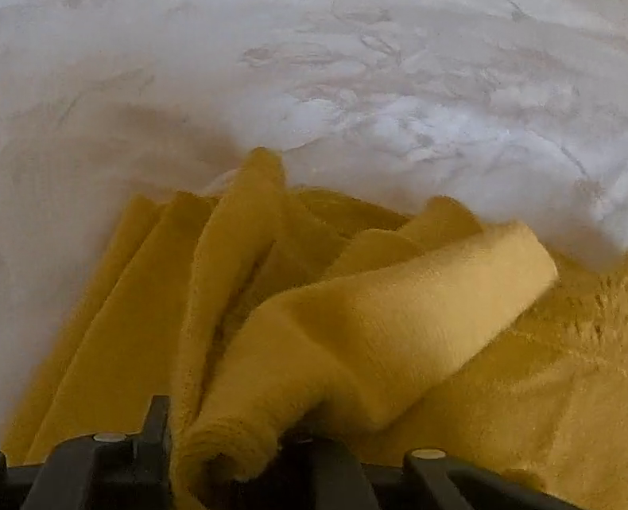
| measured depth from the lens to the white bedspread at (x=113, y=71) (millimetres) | 320 |
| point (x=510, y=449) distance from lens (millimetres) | 132 |
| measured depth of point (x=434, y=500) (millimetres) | 78 |
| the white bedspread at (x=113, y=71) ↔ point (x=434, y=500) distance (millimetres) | 312 |
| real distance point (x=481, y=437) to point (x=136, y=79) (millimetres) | 270 |
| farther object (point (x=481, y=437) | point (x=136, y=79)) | point (x=136, y=79) |
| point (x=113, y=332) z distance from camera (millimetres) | 183 |
